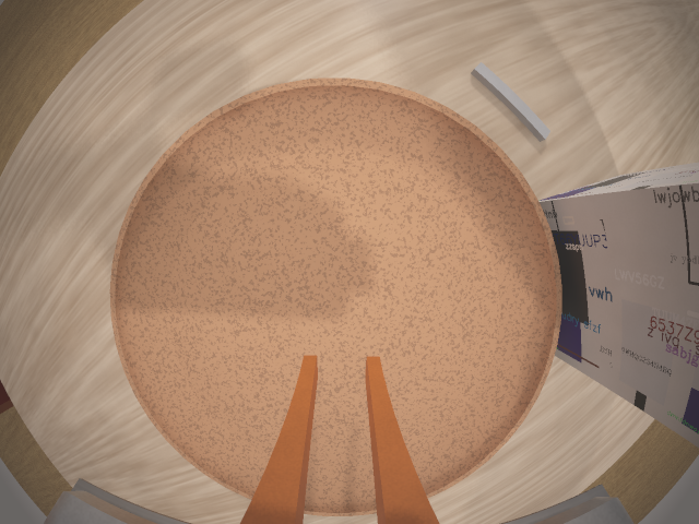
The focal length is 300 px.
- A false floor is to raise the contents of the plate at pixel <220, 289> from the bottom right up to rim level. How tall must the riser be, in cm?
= 2
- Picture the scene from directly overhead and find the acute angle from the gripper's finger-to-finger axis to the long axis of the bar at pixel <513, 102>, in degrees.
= 40
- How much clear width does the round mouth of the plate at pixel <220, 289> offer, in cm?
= 25
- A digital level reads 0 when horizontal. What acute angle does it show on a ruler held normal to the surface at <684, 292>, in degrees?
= 0
